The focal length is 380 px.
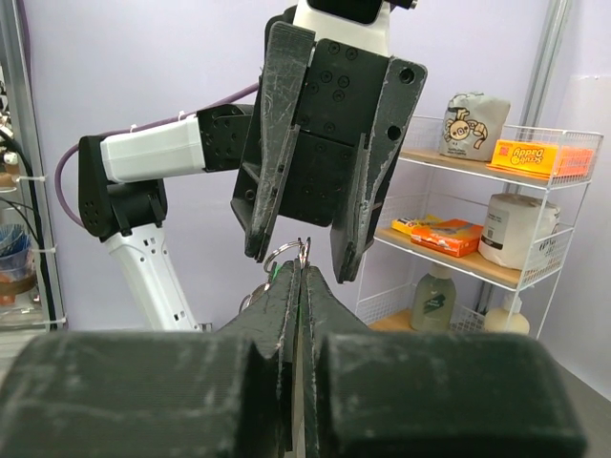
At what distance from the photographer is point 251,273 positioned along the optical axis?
0.81m

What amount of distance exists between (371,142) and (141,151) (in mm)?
306

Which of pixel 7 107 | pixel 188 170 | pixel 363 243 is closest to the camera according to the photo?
pixel 363 243

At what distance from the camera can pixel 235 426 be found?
33 millimetres

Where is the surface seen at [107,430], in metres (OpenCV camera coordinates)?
(-0.016, 0.016, 0.029)

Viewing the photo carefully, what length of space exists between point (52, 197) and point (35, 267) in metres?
0.14

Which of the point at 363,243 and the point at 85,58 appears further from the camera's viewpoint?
the point at 85,58

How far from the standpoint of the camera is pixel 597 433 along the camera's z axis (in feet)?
2.05

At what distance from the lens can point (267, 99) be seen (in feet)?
0.60

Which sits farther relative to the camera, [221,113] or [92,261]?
[92,261]

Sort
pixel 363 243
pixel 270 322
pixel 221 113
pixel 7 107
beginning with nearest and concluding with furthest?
pixel 270 322 → pixel 363 243 → pixel 221 113 → pixel 7 107

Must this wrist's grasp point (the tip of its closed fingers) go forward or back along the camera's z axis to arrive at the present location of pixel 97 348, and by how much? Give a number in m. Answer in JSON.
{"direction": "back", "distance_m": 0.116}

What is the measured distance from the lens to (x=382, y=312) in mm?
900

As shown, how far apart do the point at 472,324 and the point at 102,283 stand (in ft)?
2.71

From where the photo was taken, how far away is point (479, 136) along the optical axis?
0.65 m

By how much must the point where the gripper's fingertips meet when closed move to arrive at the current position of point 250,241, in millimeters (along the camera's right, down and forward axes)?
(-20, -13, 4)

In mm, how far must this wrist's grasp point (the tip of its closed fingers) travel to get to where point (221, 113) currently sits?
223

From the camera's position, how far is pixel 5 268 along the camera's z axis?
738 mm

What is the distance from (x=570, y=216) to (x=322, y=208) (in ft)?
2.27

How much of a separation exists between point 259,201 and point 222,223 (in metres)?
0.62

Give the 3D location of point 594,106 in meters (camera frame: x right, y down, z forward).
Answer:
(0.583, -0.248, 0.750)

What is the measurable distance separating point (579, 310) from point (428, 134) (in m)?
0.49

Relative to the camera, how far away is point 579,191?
690 mm

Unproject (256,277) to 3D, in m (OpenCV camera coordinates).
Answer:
(-0.111, 0.106, 0.819)

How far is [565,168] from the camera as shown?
0.54 m

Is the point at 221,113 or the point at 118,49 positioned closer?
the point at 221,113

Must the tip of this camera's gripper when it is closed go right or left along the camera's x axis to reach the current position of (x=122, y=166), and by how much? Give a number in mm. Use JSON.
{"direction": "left", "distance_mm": 207}
